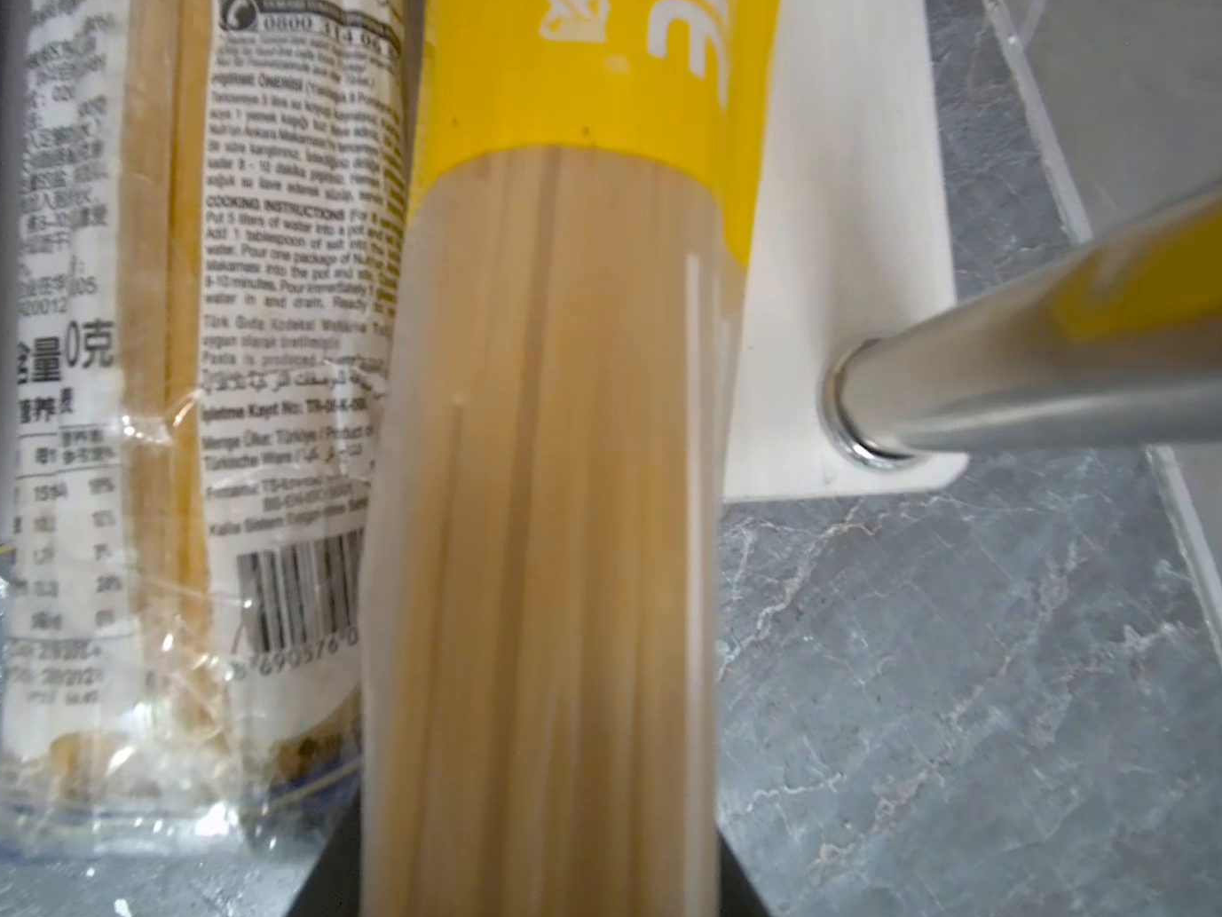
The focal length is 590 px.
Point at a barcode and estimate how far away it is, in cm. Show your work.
Position in the image: (300, 579)
Opposite edges: (296, 545), (317, 645)
Size in the image = √((317 - 296)² + (645 - 545)²) = 102 px
Real size ≈ 1.7 cm
Distance = focal length × real size / size in the image = 590 × 1.7 / 102 = 9.8 cm
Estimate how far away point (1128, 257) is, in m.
0.077
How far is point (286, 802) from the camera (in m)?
0.104
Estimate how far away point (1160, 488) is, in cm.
20.9
